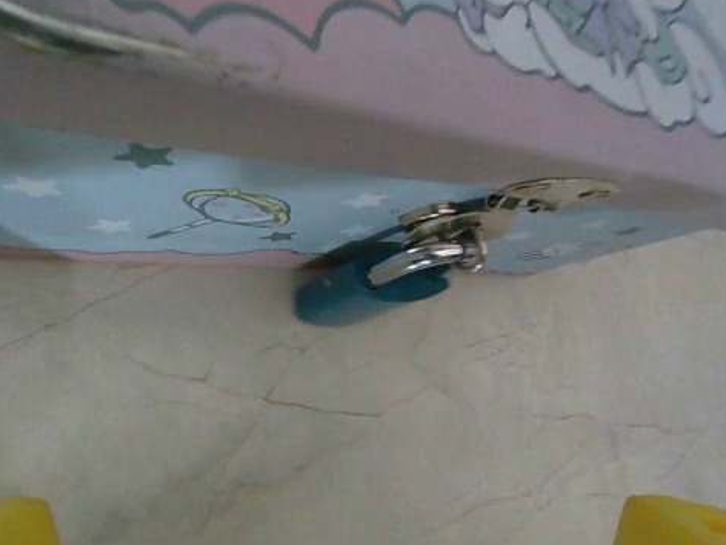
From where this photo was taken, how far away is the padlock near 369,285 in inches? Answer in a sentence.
It's about 4.6 inches away.

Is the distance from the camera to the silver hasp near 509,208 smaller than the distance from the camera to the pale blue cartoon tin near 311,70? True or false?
false

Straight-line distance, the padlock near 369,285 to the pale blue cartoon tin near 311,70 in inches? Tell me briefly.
roughly 2.6 inches

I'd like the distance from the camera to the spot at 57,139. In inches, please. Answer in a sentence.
It's roughly 2.5 inches from the lens.

